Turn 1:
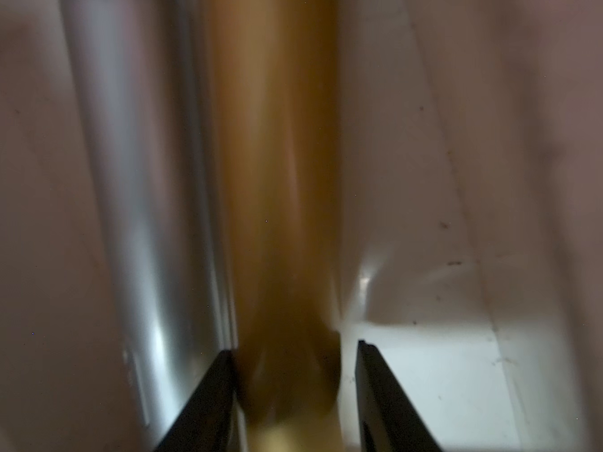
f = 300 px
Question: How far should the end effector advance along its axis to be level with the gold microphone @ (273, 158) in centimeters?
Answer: Approximately 0.5 cm.

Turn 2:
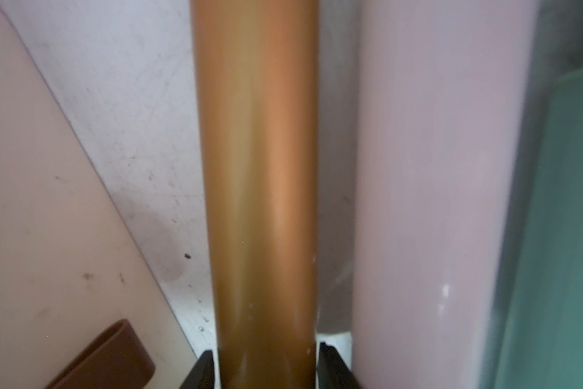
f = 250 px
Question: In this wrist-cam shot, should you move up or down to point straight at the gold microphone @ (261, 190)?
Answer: Up, toward the gold microphone @ (261, 190).

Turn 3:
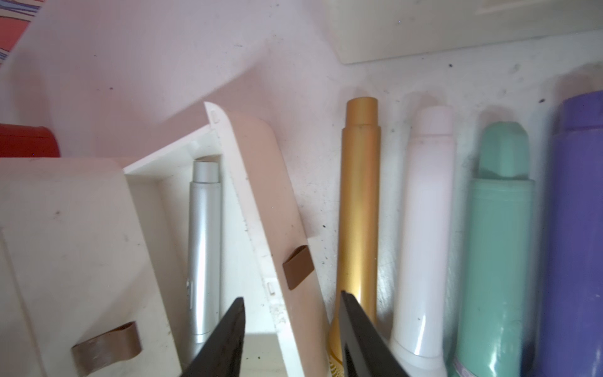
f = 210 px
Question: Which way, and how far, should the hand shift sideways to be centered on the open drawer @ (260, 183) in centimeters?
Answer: Around 2.6 cm left.

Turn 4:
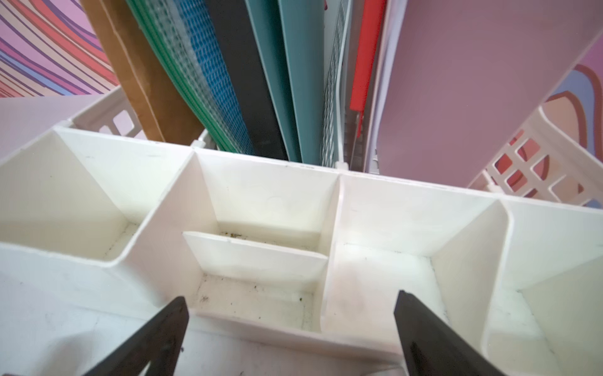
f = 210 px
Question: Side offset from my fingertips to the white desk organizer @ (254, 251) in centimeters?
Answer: 2.2 cm left, roughly.

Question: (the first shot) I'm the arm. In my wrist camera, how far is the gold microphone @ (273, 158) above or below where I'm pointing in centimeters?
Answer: 6.3 cm up relative to the gripper axis.

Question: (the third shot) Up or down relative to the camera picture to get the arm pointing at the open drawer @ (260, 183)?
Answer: Needs to go up.

